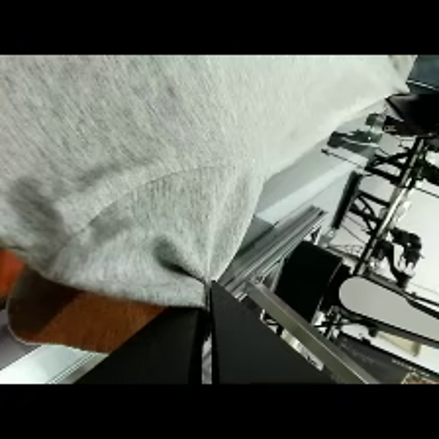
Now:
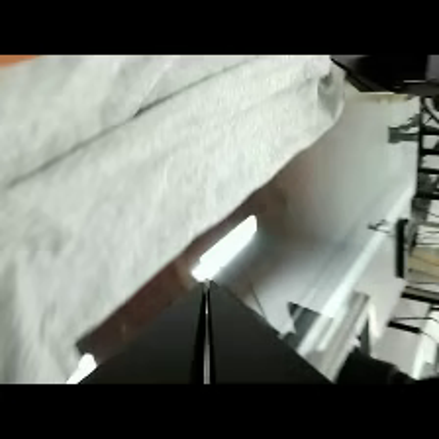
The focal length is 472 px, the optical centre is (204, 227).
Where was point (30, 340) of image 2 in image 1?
out of view
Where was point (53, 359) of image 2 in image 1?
out of view
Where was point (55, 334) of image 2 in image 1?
out of view
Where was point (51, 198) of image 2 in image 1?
out of view
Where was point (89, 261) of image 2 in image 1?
out of view
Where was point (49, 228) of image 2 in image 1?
out of view
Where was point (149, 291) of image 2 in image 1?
out of view
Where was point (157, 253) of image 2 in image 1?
out of view
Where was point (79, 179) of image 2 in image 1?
out of view
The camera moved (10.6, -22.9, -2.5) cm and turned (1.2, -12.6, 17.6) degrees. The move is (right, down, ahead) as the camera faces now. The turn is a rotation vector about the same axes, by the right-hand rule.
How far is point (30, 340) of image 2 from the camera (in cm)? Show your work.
Same point in image 1: out of view, so can't triangulate
Estimated depth ≈ 26.7 cm
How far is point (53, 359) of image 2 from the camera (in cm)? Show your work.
Same point in image 1: out of view, so can't triangulate
Estimated depth ≈ 28.4 cm
